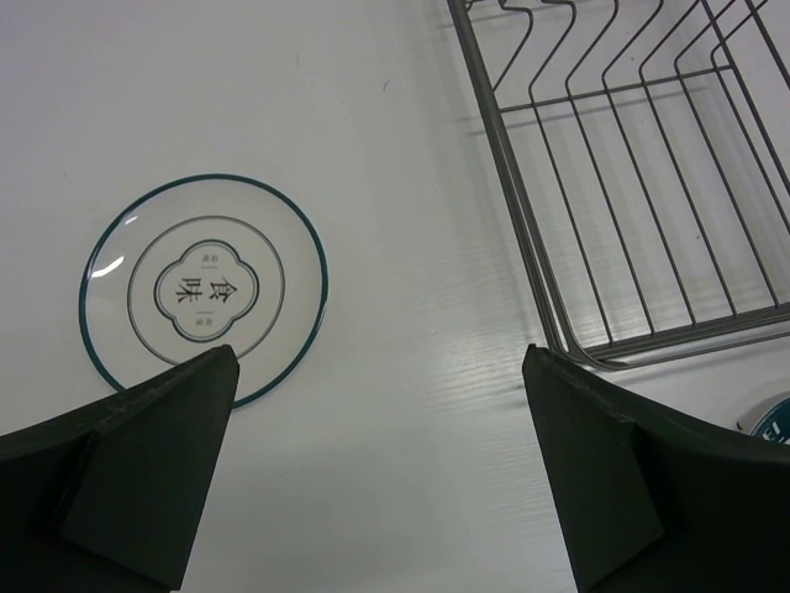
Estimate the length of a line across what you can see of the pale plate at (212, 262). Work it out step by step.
Real span ≈ 18.9 cm
Edge pixels: (85, 269), (325, 303)
Span in pixels = √((325 - 85)² + (303 - 269)²) = 242 px
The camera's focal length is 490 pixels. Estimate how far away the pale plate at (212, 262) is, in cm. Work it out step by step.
Depth = focal length · real span / span in pixels = 490 · 18.9 / 242 = 38.3 cm
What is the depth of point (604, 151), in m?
0.39
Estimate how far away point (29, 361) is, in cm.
35.4
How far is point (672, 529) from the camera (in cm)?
6.9
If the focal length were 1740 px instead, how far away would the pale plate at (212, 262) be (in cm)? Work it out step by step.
Depth = focal length · real span / span in pixels = 1740 · 18.9 / 242 = 135.9 cm
